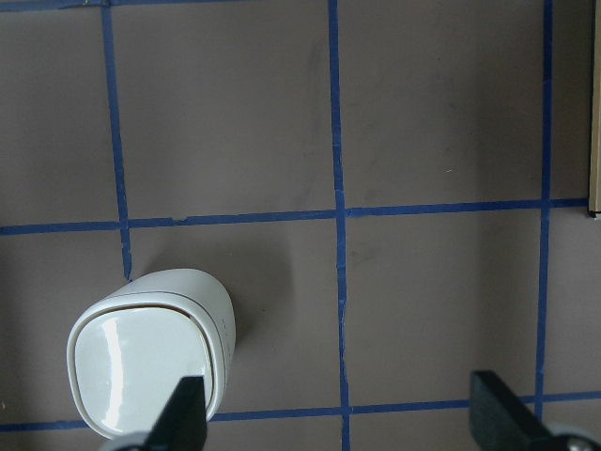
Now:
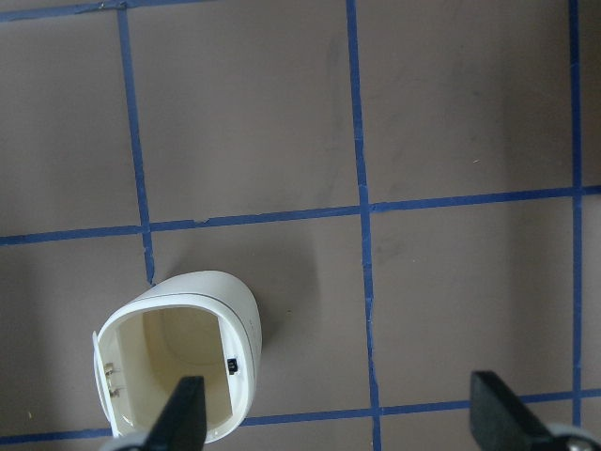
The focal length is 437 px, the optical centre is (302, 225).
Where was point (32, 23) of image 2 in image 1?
[16, 17]
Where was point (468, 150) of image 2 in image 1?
[442, 160]
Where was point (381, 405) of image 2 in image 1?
[351, 404]
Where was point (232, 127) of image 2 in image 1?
[213, 128]
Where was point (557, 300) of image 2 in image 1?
[522, 307]
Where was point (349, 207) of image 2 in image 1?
[325, 211]
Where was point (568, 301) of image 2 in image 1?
[533, 308]
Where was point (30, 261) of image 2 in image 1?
[7, 253]
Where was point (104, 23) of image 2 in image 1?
[88, 19]
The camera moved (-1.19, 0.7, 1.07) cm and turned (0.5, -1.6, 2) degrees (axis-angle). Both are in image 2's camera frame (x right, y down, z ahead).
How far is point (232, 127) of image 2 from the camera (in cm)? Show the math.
Match in image 1: (213, 128)
Lens distortion: small
Corrected for the turn = (213, 128) rotated by (-0.5, 1.6, -2) degrees = (223, 135)
Shift in x = 223 - 232 = -9 px, too small to triangulate
Depth by eye ≈ 46.8 cm
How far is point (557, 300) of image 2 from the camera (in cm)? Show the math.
Match in image 1: (522, 307)
Lens distortion: small
Corrected for the turn = (522, 307) rotated by (-0.5, 1.6, -2) degrees = (541, 304)
Shift in x = 541 - 557 = -16 px
Pixels from centre = 541 - 302 = 239 px
Depth = (focal length * move right - pixels from centre * move ahead) / shift = (437 * (-1.19) - 239 * 1.07) / (-16) = (-520.03 - 255.73) / (-16) = -775.76 / (-16) = 48.5 cm
